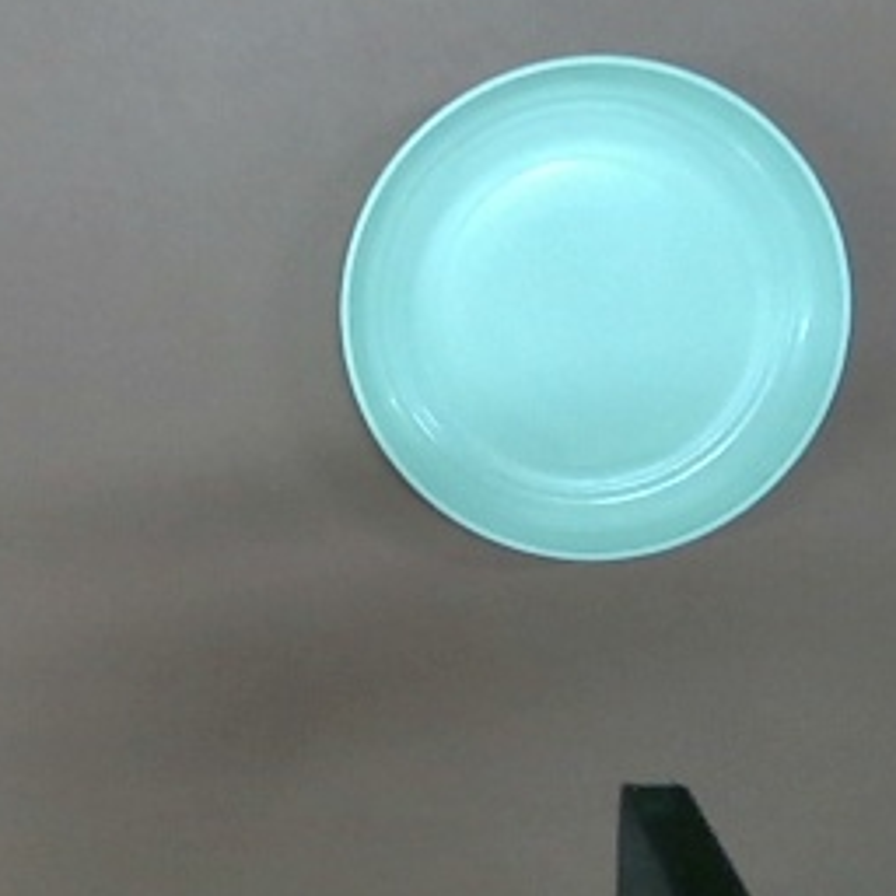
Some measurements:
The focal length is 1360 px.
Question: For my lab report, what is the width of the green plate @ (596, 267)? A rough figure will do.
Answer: 8 in

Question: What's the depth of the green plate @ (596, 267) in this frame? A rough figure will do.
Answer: 21 in

